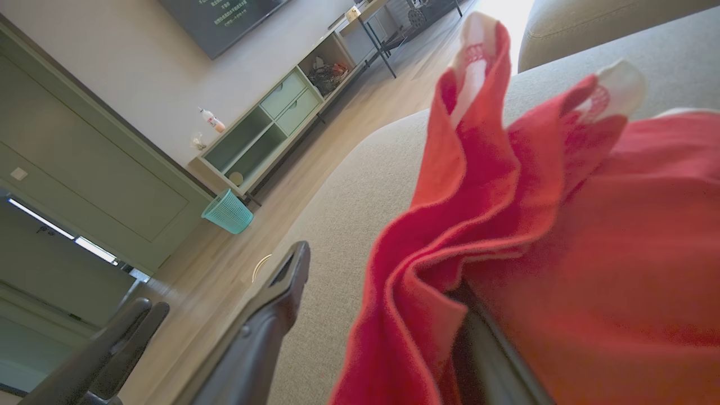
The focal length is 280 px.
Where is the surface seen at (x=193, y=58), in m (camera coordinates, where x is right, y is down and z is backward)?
(-1.175, -1.014, -1.933)

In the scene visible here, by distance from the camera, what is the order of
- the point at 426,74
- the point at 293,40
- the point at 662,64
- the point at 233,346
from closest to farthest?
the point at 233,346 < the point at 662,64 < the point at 426,74 < the point at 293,40

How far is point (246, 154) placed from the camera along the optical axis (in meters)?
1.98

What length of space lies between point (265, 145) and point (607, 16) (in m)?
1.99

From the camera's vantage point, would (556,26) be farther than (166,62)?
No

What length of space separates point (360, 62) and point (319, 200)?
78.27 inches

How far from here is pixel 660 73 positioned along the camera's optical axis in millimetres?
184

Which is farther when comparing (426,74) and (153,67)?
(153,67)

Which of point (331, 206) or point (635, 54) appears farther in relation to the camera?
point (331, 206)

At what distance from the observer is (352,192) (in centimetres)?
37.5

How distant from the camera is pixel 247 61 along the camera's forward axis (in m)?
2.09

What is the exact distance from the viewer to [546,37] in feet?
1.39

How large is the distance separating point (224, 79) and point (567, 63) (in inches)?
89.53

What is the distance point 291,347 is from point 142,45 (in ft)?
7.81

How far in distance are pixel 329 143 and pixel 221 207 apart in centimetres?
78.0

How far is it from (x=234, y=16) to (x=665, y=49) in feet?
7.91

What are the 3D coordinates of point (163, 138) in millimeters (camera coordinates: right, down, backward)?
(-1388, -446, -1949)

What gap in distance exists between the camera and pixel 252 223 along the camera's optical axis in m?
1.73

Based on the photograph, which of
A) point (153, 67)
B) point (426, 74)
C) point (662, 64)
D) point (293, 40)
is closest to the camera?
point (662, 64)

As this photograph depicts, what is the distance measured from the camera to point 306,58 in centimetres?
213.5

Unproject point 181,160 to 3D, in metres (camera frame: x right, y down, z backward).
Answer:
(-1.296, -0.302, -2.013)

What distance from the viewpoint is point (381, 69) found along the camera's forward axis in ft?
7.16

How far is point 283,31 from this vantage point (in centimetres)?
219.7
